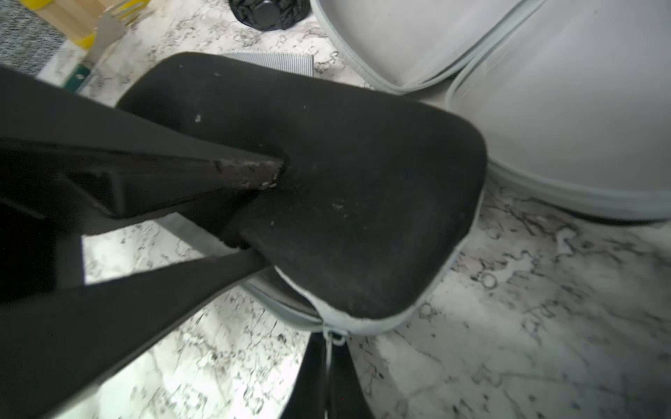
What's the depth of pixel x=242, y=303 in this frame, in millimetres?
129 millimetres.
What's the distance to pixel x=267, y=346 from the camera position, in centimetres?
11.9 centimetres.
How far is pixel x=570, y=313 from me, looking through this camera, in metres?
0.085 metres.
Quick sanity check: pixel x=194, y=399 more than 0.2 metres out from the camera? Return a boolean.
False
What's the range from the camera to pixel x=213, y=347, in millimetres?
129 millimetres.
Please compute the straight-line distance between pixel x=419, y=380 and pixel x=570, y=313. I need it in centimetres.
6.0 centimetres.
